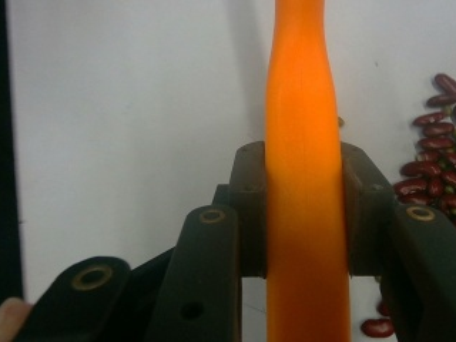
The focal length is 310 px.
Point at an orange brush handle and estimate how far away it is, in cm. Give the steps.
Pixel: (305, 185)
Opposite edges: (267, 171), (342, 170)
Span in pixels = √((342 - 267)² + (171 - 170)²) = 75 px
True span ≈ 2.1 cm
Distance from the camera = focal length × true span / span in pixels = 310 × 2.1 / 75 = 8.7 cm
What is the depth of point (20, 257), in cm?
15.7
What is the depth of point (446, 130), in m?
0.149
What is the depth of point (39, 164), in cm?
16.9
